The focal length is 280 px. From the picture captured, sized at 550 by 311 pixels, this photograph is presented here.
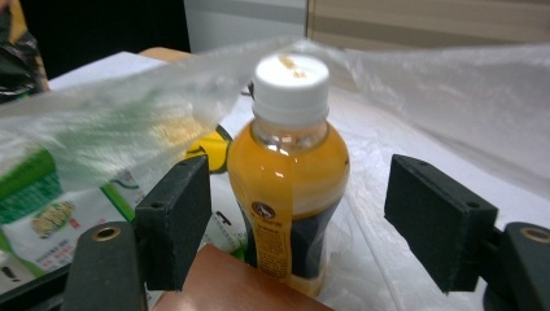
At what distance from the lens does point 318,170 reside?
0.121 m

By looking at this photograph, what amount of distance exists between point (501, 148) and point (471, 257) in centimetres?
34.8

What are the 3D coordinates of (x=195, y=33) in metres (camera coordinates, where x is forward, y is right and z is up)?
(1.687, -0.476, 0.735)

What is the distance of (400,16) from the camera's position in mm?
1211

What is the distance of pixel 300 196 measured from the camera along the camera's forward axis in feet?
0.396

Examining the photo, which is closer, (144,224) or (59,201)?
(144,224)

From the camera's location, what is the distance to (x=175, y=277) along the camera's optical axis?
2.79 inches

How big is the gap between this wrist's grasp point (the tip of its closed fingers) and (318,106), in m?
0.027

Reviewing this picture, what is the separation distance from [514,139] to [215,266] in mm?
410

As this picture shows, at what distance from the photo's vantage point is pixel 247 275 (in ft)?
0.526

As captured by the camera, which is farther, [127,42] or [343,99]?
[127,42]

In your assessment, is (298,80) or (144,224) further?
(298,80)

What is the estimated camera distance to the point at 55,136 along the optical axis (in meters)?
0.144

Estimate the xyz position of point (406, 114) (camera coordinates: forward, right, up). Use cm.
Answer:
(40.0, 18.8, 5.8)

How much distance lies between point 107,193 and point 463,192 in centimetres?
16.7

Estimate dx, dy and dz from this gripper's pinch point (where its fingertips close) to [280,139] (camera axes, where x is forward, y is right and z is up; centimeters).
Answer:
(0.7, -0.6, 1.3)

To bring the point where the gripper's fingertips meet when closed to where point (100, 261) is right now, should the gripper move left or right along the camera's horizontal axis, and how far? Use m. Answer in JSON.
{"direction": "left", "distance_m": 0.043}

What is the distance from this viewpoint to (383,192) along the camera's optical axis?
28.0 centimetres

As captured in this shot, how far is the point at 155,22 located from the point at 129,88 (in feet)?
4.618

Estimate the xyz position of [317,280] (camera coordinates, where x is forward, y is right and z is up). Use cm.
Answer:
(18.7, 2.8, -8.4)

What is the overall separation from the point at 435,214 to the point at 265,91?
0.071 metres

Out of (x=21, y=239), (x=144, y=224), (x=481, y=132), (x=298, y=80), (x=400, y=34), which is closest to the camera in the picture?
(x=144, y=224)

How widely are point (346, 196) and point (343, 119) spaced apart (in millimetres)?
142

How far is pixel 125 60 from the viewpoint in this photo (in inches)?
21.41

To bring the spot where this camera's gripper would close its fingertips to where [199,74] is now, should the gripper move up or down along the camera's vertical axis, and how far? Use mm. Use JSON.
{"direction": "up", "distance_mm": 55}

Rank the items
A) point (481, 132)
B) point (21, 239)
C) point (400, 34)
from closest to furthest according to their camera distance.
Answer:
point (21, 239)
point (481, 132)
point (400, 34)

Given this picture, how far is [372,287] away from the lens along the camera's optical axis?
20.4 cm
